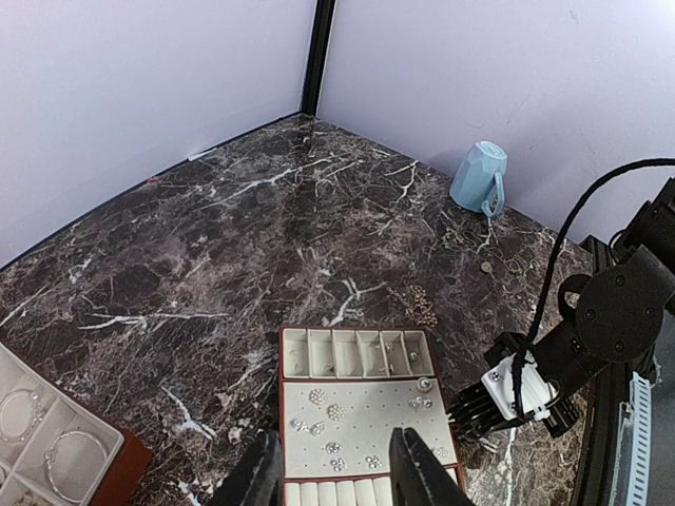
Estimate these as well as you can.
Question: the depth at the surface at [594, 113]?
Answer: 0.513 m

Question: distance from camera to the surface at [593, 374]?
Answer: 0.223 m

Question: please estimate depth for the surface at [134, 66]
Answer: 0.426 m

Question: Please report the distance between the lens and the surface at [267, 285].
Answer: 0.412 m

